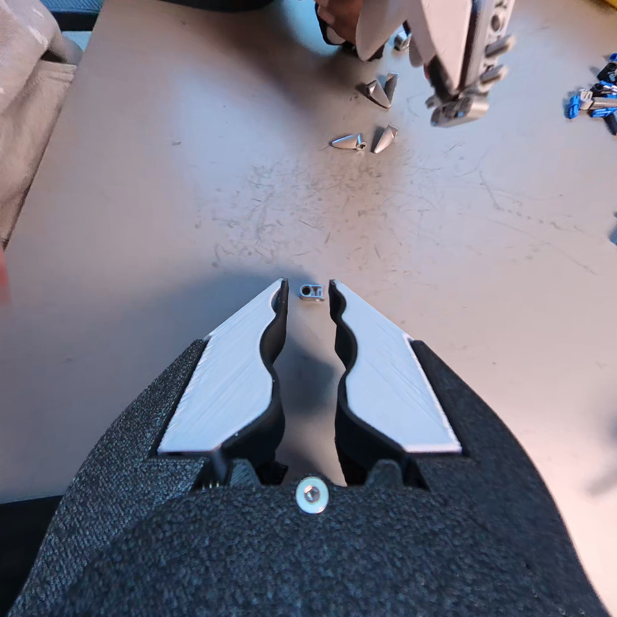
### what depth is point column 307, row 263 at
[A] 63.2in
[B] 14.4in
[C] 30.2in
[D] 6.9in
D

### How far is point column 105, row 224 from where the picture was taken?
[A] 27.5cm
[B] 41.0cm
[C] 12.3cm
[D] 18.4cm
D

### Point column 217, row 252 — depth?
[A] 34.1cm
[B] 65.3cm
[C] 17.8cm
C

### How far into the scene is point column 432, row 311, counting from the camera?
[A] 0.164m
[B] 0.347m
A

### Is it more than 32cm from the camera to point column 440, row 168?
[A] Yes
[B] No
B

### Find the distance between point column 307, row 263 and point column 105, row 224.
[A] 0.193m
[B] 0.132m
B

